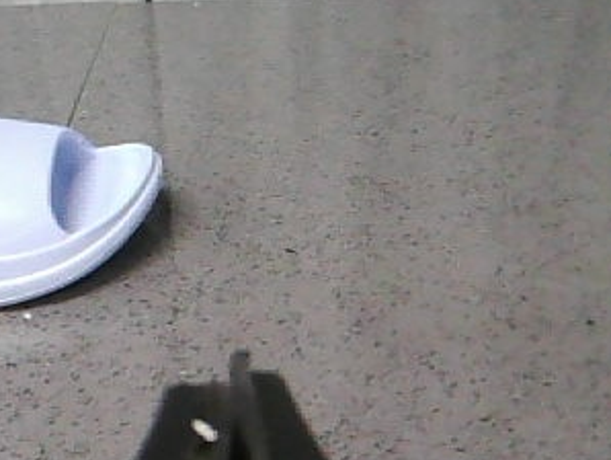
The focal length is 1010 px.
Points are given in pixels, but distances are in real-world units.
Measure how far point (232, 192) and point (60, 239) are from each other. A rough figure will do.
110 millimeters
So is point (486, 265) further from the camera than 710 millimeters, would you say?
No
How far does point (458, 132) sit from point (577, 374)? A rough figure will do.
201 millimeters
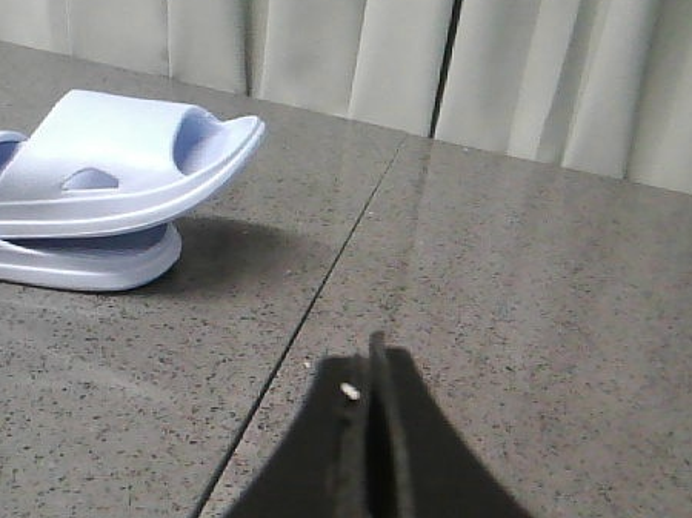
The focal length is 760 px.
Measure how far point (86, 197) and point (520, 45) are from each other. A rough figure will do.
458 millimeters
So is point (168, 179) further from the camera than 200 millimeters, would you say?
Yes
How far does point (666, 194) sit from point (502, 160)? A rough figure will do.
158 millimeters
